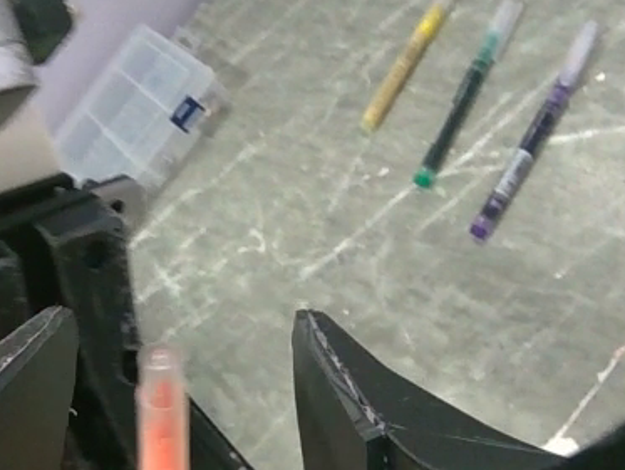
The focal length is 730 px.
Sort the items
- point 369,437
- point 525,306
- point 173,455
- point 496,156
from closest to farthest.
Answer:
1. point 369,437
2. point 173,455
3. point 525,306
4. point 496,156

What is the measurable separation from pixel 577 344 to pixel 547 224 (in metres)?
0.073

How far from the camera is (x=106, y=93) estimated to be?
67.0cm

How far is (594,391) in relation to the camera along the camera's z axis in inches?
15.34

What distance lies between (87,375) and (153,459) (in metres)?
0.041

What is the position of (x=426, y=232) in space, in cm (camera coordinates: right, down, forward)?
(7.1, -0.2, 47.7)

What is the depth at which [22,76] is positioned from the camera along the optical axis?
0.466 feet

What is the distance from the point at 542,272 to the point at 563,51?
14.9cm

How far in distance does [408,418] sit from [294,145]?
0.491m

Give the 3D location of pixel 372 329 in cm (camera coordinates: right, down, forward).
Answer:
(3.6, 6.0, 46.8)

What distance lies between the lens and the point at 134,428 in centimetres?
18.6

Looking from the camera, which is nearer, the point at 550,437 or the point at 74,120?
the point at 550,437

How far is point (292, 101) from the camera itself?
23.26 inches

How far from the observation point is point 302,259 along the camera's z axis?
0.521m

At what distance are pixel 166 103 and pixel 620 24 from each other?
0.343m

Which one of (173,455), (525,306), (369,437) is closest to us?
(369,437)

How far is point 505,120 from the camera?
482 millimetres

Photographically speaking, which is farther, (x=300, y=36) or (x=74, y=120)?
(x=74, y=120)

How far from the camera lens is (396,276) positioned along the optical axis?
0.476 meters

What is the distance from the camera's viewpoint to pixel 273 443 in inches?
18.60

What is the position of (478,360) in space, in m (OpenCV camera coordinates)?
(0.092, 0.071, 0.427)

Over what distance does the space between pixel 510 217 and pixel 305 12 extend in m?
0.278

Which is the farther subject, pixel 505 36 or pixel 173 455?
pixel 505 36
